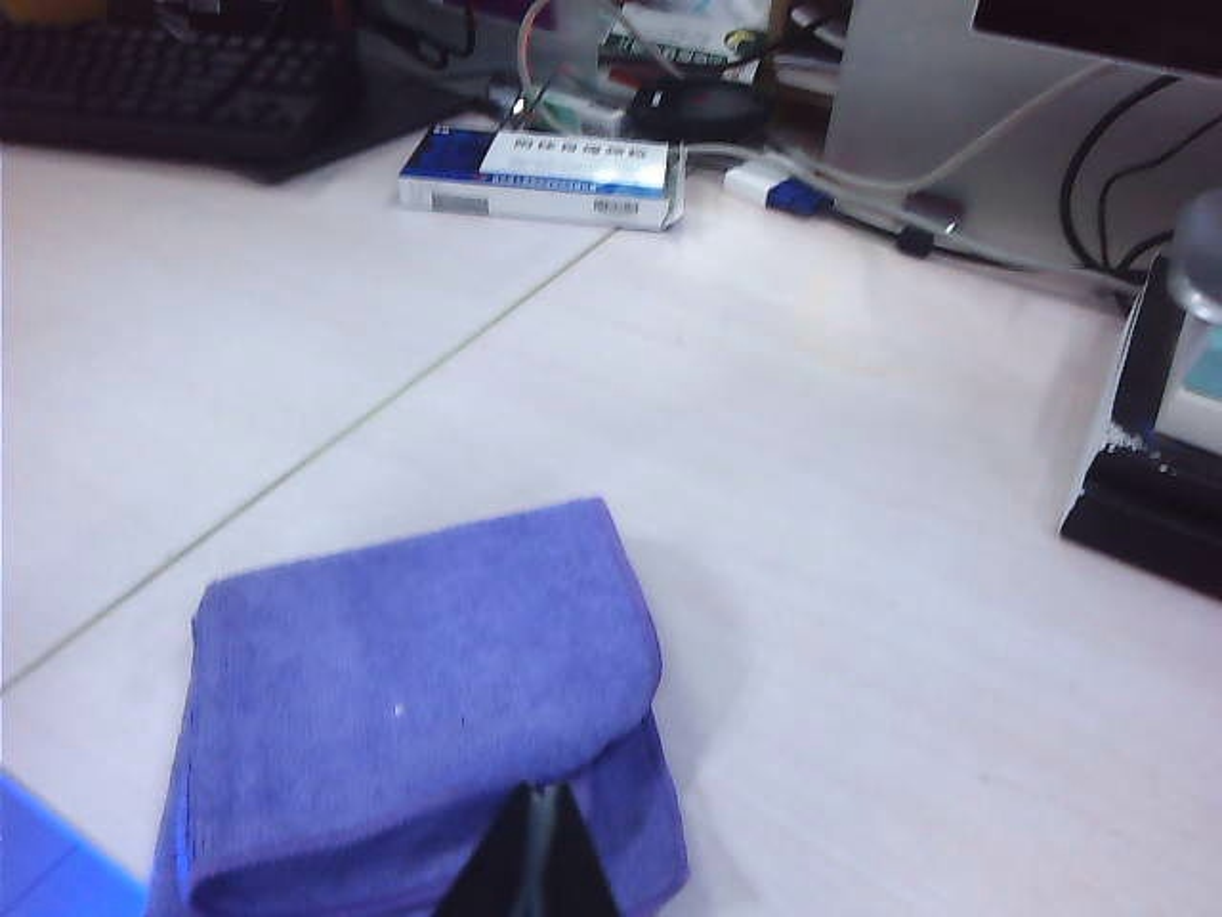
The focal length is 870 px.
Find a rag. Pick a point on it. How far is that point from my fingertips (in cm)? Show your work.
Where the fingertips would meet: at (540, 794), depth: about 9.6 cm
Rag: at (421, 688), depth: about 30.5 cm
Forward = object depth - fingertip depth = 30.5 - 9.6 = 20.9 cm
Right of the fingertips: about -6.1 cm
Down from the fingertips: about 4.4 cm
Straight-line distance = sqrt(forward^2 + right^2 + down^2) = sqrt(20.9^2 + (-6.1)^2 + 4.4^2) = 22.2 cm
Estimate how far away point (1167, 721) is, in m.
0.337
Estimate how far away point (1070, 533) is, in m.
0.404
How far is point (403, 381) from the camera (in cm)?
47.2
